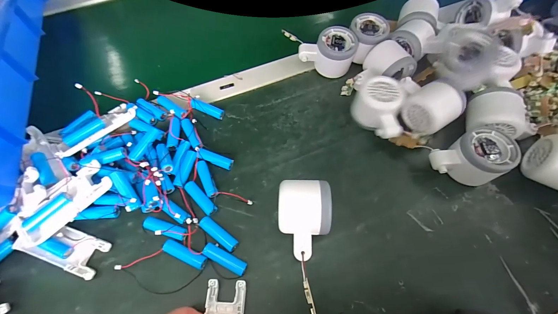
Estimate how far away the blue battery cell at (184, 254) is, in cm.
28.0
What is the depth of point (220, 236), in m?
0.286
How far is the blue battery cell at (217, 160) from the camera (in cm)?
33.4
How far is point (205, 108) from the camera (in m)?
0.358
